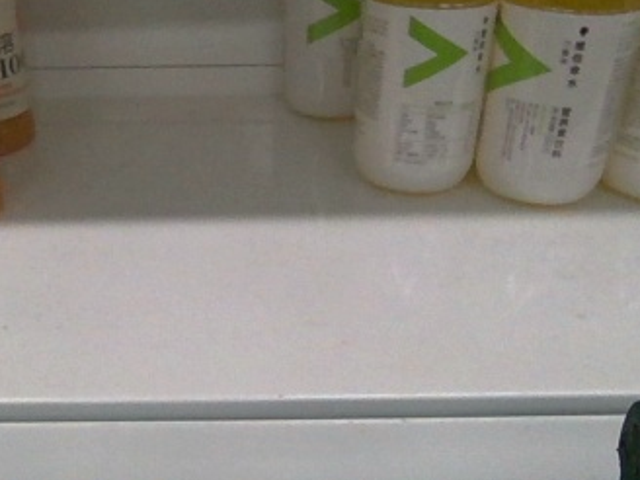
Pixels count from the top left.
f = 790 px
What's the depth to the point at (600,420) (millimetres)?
Roughly 304 millimetres.
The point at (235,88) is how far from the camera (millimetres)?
583 millimetres from the camera.
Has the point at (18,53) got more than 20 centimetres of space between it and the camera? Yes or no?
Yes.
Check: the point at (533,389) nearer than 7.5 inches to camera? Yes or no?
No.
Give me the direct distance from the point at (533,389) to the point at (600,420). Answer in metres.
Looks like 0.027 metres.
